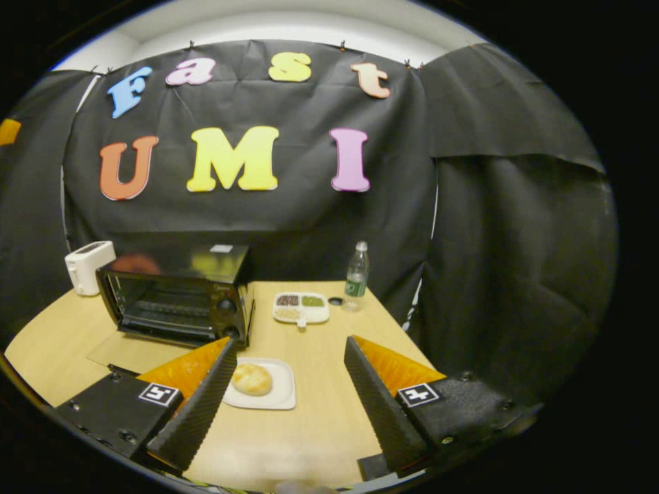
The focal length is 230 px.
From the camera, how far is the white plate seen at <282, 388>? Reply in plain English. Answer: The depth is 0.325 metres.
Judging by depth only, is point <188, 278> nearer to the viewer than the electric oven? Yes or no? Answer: yes
